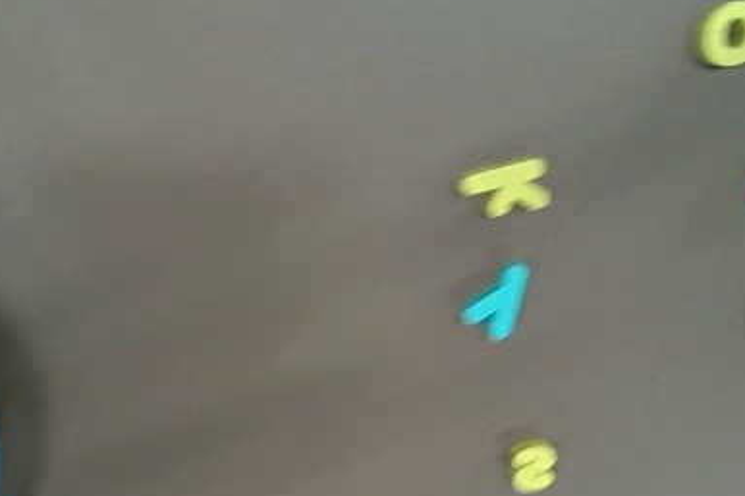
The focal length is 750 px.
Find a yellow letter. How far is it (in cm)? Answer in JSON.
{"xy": [734, 37], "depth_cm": 30.2}
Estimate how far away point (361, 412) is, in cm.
35.6
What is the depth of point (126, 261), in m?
0.323
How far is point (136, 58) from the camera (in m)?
0.293
